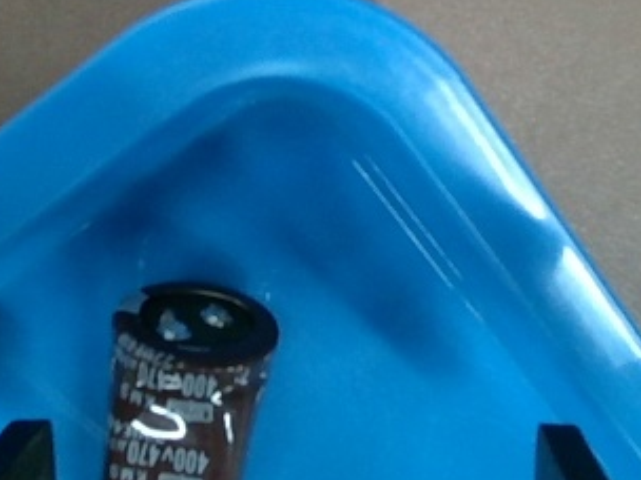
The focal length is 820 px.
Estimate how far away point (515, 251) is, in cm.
13.4
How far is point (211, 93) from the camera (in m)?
0.119
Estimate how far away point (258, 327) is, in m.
0.150
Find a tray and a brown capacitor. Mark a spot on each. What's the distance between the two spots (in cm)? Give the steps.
Tray: pixel (361, 68), depth ≈ 11.9 cm
Brown capacitor: pixel (180, 455), depth ≈ 14.1 cm
Gap in the image plane ≈ 7.2 cm
Depth gap = 14.1 - 11.9 = 2.2 cm
Distance = √(gap in the image plane² + depth gap²) = √(7.2² + 2.2²) = 7.5 cm
